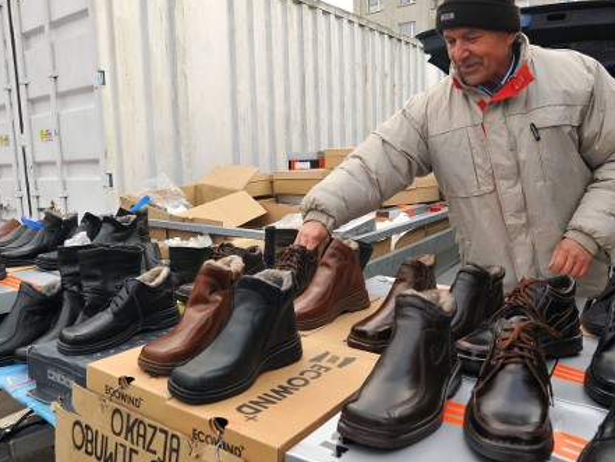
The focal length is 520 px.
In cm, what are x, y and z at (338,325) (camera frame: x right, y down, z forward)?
(10, 30, 164)

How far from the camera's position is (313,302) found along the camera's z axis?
160 cm

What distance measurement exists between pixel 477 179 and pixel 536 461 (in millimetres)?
1320

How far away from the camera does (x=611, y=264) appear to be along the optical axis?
6.28 ft

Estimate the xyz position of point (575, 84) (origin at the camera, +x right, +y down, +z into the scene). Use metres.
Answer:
(0.94, -0.51, 1.81)

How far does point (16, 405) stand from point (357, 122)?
466 centimetres

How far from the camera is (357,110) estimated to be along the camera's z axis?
20.8 ft

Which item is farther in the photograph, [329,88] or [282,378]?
[329,88]

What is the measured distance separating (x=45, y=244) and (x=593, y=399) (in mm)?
2685

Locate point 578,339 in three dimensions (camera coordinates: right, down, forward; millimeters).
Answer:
(701, 282, 1344)

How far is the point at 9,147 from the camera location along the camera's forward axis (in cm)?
496

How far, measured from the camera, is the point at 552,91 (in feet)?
5.97

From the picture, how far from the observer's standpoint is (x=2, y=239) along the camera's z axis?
3.06 meters

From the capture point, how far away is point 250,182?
3.98 meters

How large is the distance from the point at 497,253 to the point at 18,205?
4.66 metres

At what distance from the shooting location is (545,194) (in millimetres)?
1895

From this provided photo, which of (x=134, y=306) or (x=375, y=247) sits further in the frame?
(x=375, y=247)

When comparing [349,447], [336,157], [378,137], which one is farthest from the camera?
[336,157]

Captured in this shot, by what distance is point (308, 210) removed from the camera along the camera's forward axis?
6.02ft

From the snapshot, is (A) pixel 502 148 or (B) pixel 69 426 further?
(A) pixel 502 148

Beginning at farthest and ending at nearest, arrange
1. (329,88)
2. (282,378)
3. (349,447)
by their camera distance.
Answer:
(329,88)
(282,378)
(349,447)

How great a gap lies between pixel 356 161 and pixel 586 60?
0.90 metres

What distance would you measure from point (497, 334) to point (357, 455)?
1.34 feet
